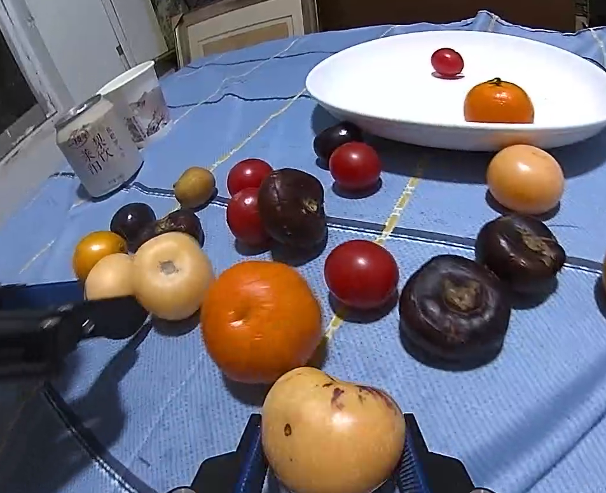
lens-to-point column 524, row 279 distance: 13.7 centimeters
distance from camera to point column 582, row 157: 21.1 centimeters
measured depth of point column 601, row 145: 21.8 centimeters
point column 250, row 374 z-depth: 13.0 centimeters
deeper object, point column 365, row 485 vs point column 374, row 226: point column 374, row 226
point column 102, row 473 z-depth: 14.0 centimeters
